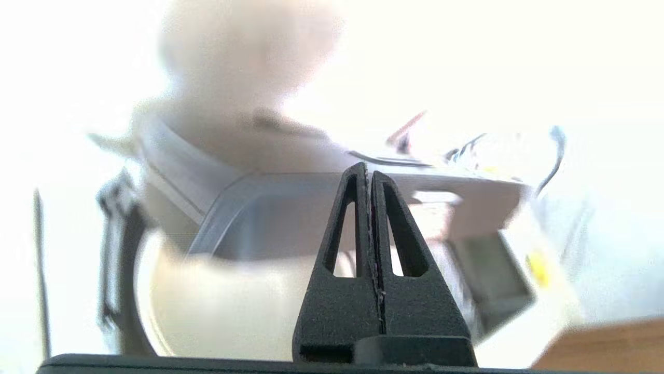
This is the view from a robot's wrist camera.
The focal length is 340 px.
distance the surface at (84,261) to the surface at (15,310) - 77 mm
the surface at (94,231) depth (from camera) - 441 mm
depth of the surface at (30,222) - 413 mm
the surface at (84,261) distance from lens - 422 mm
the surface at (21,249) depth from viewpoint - 398 mm
